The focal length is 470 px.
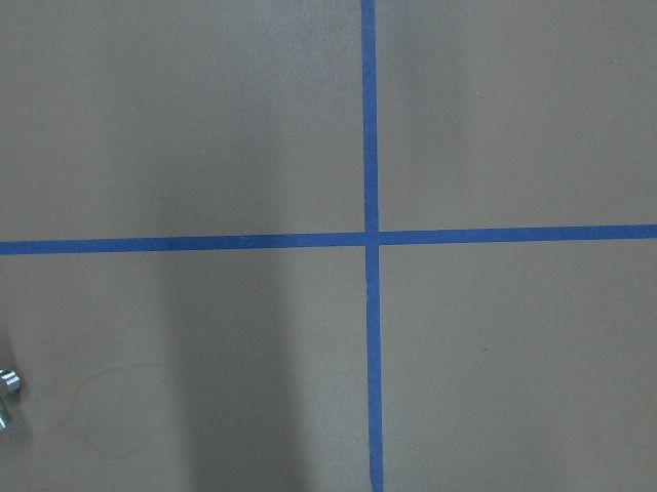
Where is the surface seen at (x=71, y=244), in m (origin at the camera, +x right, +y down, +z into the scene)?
(-0.192, 0.000, 0.352)

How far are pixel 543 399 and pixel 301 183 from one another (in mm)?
240

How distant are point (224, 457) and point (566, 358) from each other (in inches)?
10.47

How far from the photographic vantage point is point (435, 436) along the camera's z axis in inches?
13.93

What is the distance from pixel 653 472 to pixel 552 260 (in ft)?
0.583

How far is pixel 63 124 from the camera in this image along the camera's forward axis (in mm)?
349

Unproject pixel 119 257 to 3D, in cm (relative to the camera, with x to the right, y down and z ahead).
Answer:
(-15.6, 1.0, 35.2)

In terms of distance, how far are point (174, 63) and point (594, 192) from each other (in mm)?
321

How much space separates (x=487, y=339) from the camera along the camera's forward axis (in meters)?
0.350

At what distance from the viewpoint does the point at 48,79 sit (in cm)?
34.8

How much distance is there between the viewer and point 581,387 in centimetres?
35.0

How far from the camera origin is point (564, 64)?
340 millimetres

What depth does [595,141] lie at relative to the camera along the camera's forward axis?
342mm

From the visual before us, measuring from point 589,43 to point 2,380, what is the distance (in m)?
0.491

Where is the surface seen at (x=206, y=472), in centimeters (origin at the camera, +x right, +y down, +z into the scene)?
(-9.2, 17.3, 35.8)

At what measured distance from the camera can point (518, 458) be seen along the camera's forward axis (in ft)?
1.159

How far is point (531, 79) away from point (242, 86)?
209mm

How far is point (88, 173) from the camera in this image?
1.148 ft
